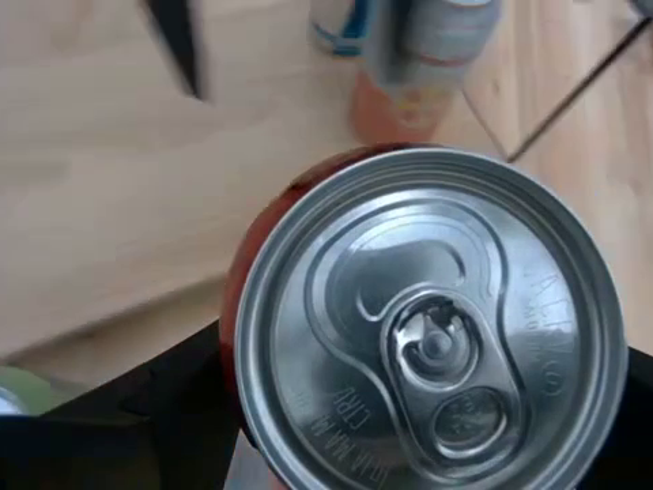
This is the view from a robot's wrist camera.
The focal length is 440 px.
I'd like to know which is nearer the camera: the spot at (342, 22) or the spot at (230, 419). spot at (230, 419)
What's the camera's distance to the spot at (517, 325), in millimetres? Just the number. 71
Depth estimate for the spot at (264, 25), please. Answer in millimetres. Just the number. 359
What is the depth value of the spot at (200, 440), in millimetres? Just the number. 74
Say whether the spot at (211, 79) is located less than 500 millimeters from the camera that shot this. Yes.
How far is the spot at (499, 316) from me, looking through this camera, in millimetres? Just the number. 71
